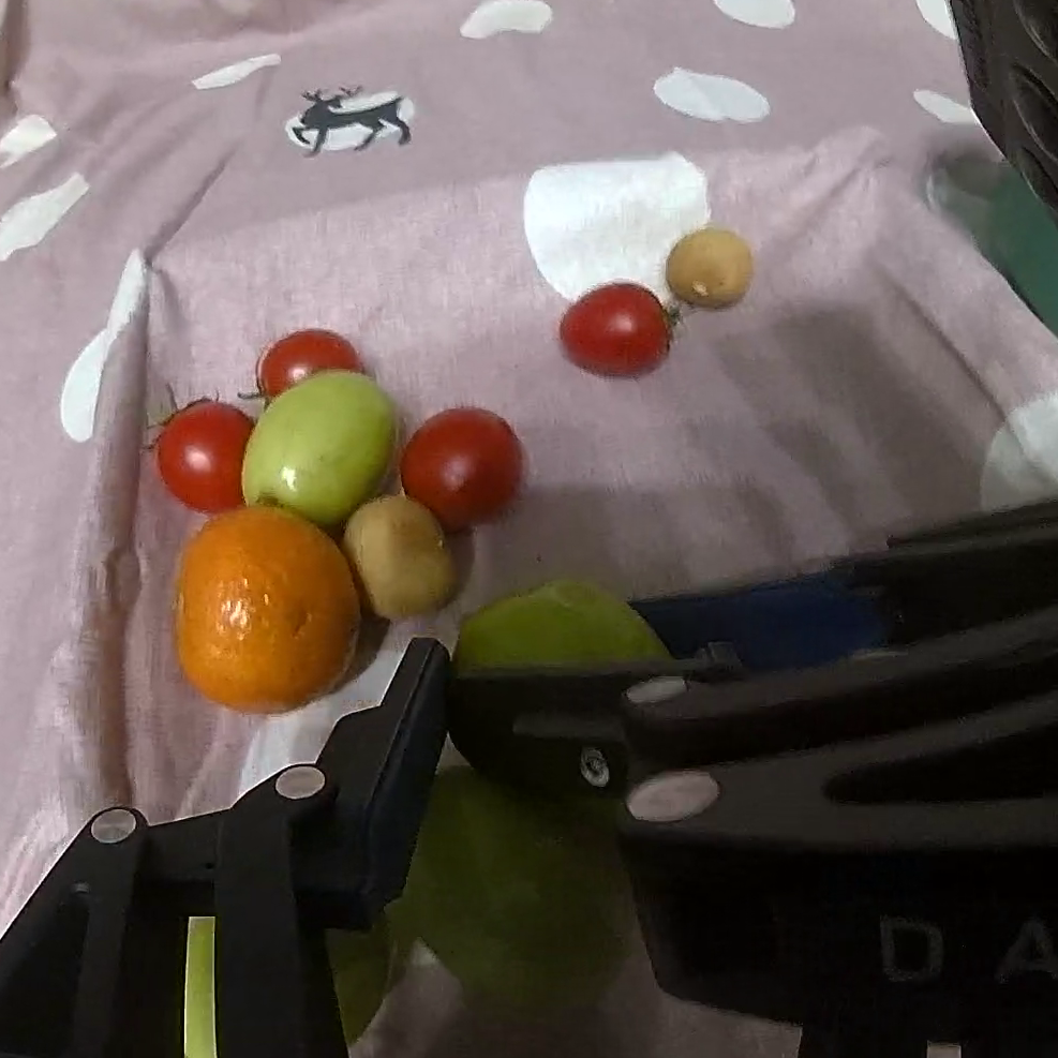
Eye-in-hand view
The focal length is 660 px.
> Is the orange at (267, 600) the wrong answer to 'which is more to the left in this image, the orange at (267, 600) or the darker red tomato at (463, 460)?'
No.
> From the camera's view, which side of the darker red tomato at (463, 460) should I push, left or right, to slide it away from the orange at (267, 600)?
Left.
